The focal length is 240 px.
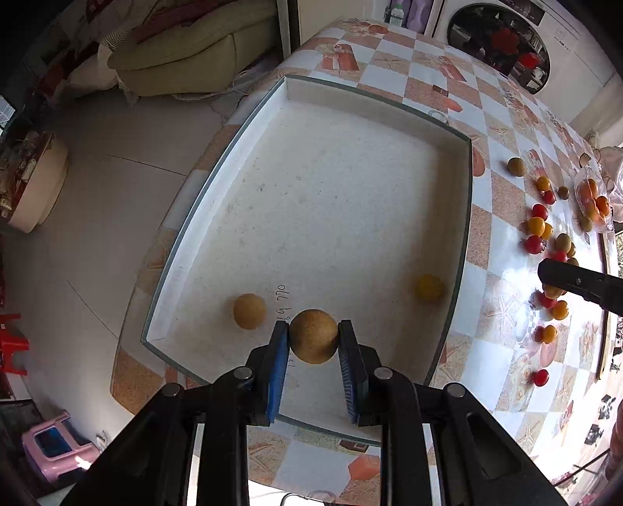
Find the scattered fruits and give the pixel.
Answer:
[539, 234]

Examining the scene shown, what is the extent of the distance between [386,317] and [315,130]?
192 millimetres

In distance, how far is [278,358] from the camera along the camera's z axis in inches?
3.42

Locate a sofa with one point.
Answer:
(187, 51)

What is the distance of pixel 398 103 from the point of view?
7.61 inches

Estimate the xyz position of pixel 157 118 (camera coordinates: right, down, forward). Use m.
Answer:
(-0.902, -0.847, 0.974)

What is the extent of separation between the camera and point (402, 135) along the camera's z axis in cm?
22.1

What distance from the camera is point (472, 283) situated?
19.0cm

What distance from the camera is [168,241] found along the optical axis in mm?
199

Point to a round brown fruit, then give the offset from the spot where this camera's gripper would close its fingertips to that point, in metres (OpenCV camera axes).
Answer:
(314,341), offset (0.000, -0.001, -0.027)

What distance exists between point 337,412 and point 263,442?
7.0 centimetres

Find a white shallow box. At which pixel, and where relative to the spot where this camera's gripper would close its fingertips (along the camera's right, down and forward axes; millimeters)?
(351,187), offset (33, -105, 75)

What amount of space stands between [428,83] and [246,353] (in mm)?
420

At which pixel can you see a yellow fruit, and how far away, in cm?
(429,287), 17.2 cm

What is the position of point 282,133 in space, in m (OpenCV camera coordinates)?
(-0.033, -0.137, 0.221)

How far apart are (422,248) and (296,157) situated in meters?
0.14

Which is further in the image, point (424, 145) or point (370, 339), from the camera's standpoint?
point (424, 145)

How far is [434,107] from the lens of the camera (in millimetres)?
240

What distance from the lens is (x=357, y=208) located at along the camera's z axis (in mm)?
201

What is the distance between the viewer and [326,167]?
0.689ft

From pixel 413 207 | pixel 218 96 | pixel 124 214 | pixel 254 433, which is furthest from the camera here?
pixel 218 96

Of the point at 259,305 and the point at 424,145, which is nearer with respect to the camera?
the point at 259,305
